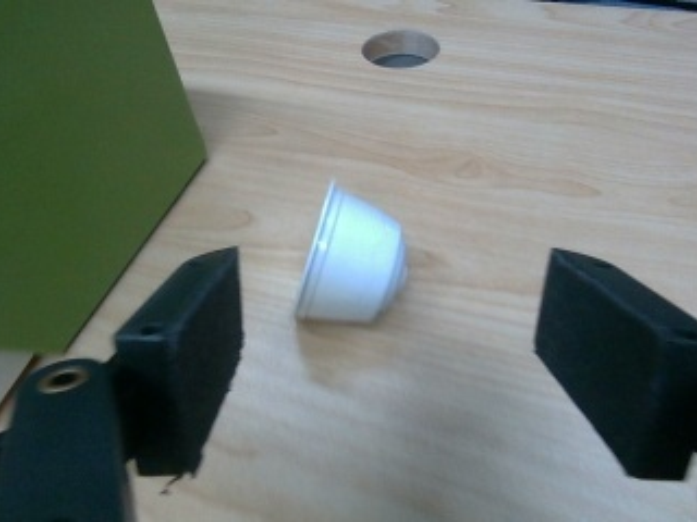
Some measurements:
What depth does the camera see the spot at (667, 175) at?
About 21.7 cm
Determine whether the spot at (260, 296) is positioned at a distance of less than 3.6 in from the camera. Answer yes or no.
No
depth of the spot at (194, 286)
About 8.2 cm
